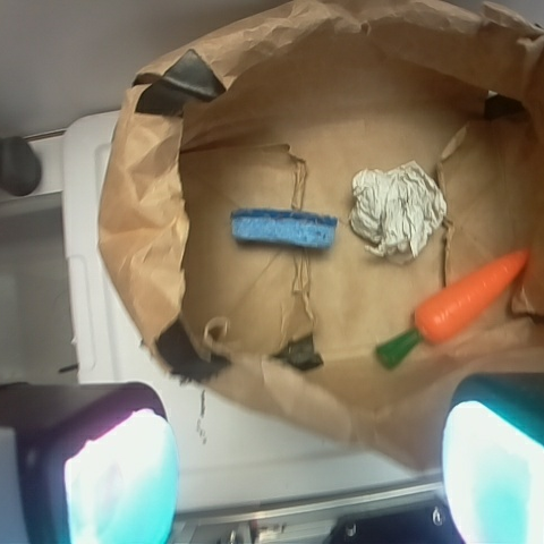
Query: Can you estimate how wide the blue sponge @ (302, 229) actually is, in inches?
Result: 0.9
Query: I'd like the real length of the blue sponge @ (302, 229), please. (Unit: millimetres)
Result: 66
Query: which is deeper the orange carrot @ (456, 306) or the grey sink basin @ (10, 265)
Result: grey sink basin
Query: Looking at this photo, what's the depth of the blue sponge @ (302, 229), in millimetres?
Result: 237
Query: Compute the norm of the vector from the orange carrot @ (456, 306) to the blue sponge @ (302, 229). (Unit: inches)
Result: 4.4
